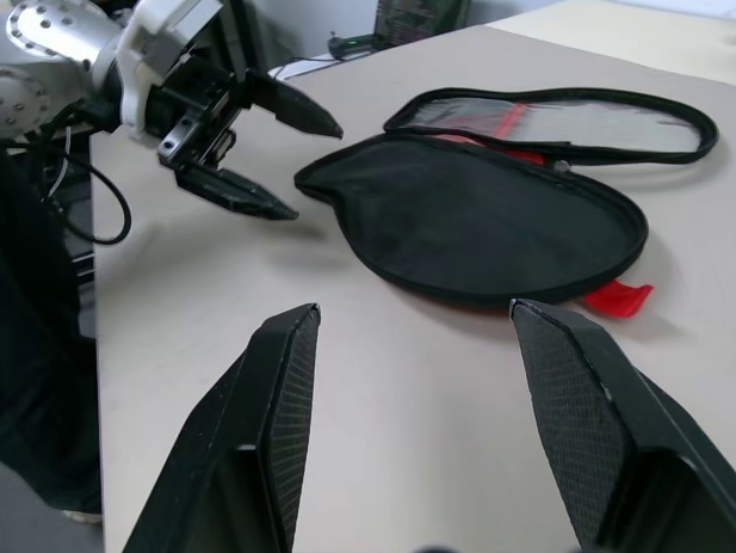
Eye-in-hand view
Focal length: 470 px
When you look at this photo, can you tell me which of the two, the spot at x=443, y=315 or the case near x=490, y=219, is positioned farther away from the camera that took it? the case near x=490, y=219
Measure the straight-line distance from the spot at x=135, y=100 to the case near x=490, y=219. ~0.22 m
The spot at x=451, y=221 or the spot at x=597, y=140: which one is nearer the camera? the spot at x=451, y=221
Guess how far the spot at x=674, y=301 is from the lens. ~0.24 m
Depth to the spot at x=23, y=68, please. ~0.26 m
